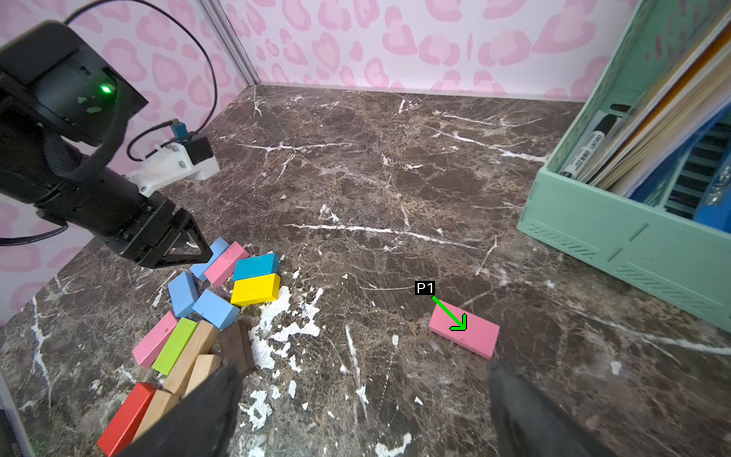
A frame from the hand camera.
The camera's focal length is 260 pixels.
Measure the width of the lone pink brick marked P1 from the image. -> Around 0.030m.
